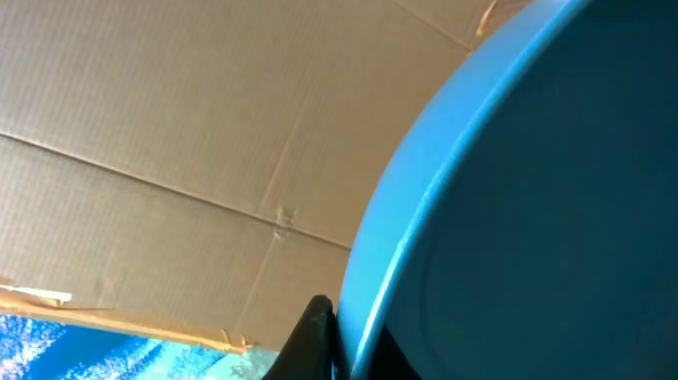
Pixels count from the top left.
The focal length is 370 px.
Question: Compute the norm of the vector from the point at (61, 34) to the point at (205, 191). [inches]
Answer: 10.3 in.

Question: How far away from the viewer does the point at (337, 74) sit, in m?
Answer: 0.576 m.

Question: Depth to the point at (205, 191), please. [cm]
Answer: 56.2 cm.

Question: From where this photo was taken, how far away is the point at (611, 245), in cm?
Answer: 12.1 cm.

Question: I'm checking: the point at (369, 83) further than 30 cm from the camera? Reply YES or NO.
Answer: YES.

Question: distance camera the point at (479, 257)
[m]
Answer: 0.110 m.

